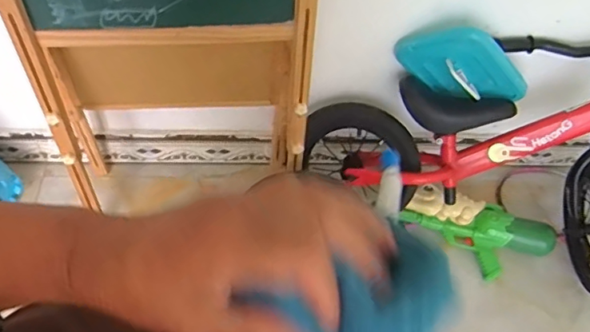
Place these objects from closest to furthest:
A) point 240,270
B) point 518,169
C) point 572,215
point 240,270 → point 572,215 → point 518,169

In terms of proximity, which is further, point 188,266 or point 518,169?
point 518,169

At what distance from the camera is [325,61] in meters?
1.069

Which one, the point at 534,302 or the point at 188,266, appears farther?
the point at 534,302

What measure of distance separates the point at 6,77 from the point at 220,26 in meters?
0.602

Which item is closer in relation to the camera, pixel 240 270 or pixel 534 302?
pixel 240 270

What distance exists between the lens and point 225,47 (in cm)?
90.9

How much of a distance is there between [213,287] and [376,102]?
93.0 centimetres

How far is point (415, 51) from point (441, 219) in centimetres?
39.2

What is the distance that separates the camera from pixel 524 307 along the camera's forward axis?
3.726 feet

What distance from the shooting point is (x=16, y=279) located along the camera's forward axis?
0.255 m

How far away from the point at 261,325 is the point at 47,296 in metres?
0.104

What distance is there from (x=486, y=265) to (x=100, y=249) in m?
1.043

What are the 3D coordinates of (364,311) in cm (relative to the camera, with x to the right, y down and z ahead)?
(3.2, 6.7, 24.4)

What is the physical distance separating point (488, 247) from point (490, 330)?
173 mm

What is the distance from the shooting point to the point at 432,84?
3.582ft

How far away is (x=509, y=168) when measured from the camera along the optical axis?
1337 mm

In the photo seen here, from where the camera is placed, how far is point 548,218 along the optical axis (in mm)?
1282

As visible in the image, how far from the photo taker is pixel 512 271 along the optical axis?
1.185 meters

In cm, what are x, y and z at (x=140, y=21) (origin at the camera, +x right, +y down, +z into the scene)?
(-23.2, -21.8, 80.1)

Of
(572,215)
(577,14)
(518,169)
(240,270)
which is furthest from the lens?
(518,169)

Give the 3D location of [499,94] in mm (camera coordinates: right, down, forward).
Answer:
(398, -140, 1040)

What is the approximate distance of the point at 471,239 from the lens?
117.3 cm
